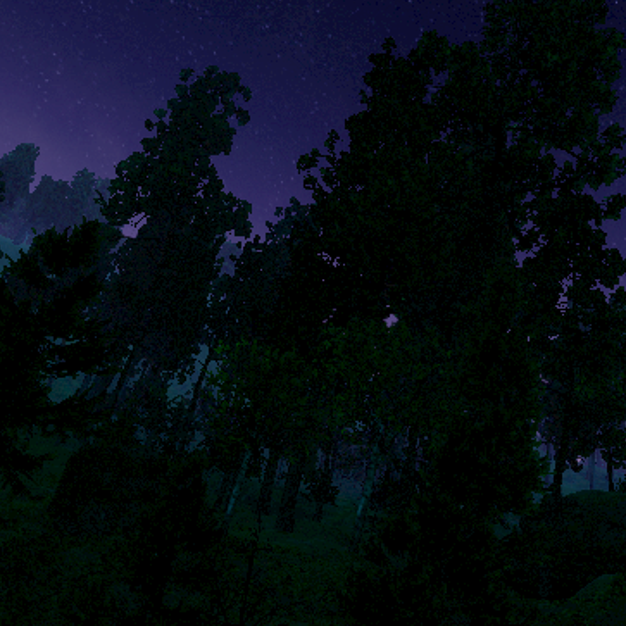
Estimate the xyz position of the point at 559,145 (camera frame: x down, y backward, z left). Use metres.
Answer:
(-13.43, -41.95, -19.42)

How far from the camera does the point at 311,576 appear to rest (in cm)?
2930

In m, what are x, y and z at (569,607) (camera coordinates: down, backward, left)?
(11.52, -23.95, -10.31)

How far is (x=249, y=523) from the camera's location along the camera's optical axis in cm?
4404

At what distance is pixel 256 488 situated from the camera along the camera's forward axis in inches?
2897

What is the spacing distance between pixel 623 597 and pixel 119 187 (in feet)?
211

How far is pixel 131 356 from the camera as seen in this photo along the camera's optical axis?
64.9 m

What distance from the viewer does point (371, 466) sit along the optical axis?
41.1 meters

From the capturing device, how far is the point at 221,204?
7579 centimetres

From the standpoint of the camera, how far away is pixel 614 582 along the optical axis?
2329 centimetres

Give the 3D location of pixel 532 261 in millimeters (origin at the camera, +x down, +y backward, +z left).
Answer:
(-4470, -43762, -17459)

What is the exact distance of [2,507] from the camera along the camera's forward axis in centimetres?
3573

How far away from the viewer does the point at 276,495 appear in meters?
73.2
